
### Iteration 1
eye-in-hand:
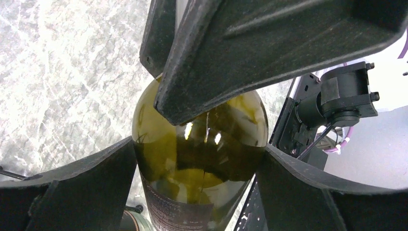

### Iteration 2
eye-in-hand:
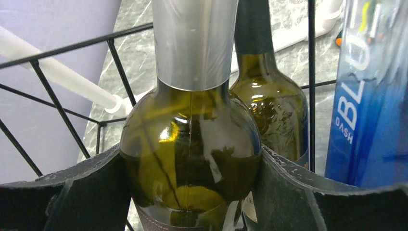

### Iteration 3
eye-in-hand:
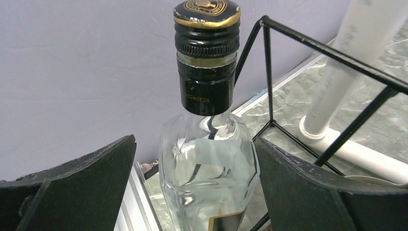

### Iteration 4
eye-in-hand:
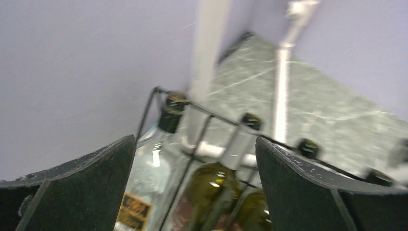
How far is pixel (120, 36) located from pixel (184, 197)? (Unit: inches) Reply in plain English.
Around 8.7 inches, point to point.

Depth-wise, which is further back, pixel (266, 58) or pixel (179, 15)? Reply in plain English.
Pixel (266, 58) sits farther back.

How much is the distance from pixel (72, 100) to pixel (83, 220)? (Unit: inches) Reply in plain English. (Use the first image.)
My estimate is 11.5 inches.

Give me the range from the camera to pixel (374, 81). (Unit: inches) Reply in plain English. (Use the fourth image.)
It's about 22.0 inches away.

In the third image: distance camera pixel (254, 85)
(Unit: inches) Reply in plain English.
About 13.2 inches.

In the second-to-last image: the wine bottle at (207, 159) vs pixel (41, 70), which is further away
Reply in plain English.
Pixel (41, 70) is further away.

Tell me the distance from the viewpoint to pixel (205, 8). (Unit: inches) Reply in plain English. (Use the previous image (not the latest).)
The camera is 3.5 inches from pixel (205, 8).

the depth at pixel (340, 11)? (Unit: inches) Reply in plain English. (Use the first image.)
It's about 2.5 inches away.

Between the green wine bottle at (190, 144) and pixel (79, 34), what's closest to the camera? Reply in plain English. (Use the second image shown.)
The nearer one is the green wine bottle at (190, 144).

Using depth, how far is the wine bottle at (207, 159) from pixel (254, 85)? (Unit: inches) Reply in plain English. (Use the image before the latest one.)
I'd say 9.5 inches.

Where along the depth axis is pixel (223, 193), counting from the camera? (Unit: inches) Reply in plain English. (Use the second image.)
The camera is 3.6 inches from pixel (223, 193).

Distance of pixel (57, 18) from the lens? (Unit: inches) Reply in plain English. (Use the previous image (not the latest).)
5.3 inches or so.

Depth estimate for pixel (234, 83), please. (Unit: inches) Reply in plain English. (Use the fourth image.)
22.3 inches, roughly.

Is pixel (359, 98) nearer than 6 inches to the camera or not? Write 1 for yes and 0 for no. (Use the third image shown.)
0

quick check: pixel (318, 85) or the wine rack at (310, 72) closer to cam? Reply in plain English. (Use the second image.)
The wine rack at (310, 72) is closer to the camera.

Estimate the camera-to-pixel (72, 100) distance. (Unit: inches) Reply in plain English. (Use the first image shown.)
About 12.6 inches from the camera.

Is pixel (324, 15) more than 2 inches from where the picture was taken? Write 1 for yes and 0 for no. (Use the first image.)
1

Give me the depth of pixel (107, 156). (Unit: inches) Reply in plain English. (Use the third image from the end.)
Estimated at 4.0 inches.

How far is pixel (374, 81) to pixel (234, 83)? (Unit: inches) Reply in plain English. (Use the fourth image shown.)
Approximately 15.0 inches.

